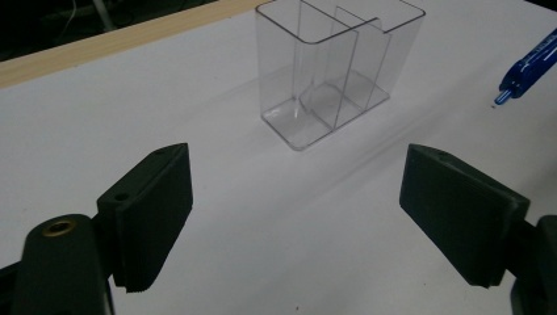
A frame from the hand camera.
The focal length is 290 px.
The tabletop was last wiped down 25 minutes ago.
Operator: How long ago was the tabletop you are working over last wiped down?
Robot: 25 minutes ago
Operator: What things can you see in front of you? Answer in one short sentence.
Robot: I can see a clear plastic divided holder, part of a blue pen and my two dark gripper fingers over a white surface.
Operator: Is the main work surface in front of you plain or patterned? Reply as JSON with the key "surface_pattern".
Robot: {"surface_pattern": "plain"}
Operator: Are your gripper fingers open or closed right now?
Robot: Open, spread apart
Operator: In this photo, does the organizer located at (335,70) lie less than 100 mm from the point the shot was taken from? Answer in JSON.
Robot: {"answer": false}
